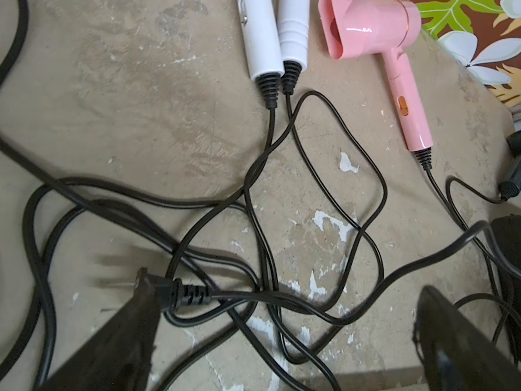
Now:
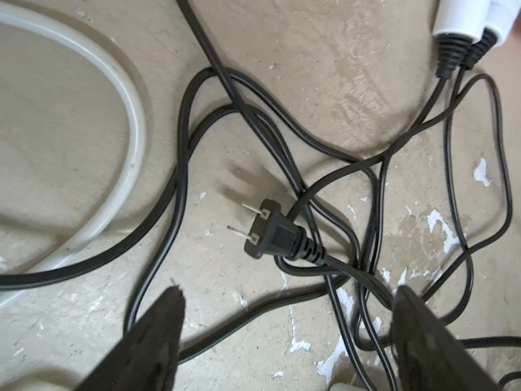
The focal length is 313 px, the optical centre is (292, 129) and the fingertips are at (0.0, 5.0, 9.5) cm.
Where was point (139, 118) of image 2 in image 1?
out of view
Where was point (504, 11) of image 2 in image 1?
[296, 45]
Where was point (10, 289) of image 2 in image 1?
out of view
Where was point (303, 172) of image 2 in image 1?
[173, 233]
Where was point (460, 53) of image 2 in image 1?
[275, 85]
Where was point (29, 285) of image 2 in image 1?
out of view
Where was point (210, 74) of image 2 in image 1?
[46, 191]
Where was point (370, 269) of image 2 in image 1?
[273, 287]
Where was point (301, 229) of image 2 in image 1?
[177, 280]
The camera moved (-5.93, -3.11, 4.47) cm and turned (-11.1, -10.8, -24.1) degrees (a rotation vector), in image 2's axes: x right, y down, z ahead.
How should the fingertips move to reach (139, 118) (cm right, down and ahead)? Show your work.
In image 1: out of view, so can't triangulate
Depth ≈ 14.3 cm
Right of the camera = (x - centre x) · depth / focal length = (139 - 292) · 14.3 / 313 = -7.0 cm
Down from the camera = (y - centre y) · depth / focal length = (118 - 129) · 14.3 / 313 = -0.5 cm
From the fingertips = (right, down, depth) - fingertips = (-7.0, -0.5, 14.3) - (0.0, 5.0, 9.5) = (-7.0, -5.5, 4.8) cm
Between the fingers? no
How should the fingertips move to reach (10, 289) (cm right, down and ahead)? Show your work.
In image 1: out of view, so can't triangulate
Depth ≈ 11.3 cm
Right of the camera ≈ -10.2 cm
Down from the camera ≈ 5.4 cm
From the fingertips = (right, down, depth) - fingertips = (-10.2, 5.4, 11.3) - (0.0, 5.0, 9.5) = (-10.2, 0.4, 1.8) cm
Between the fingers? no
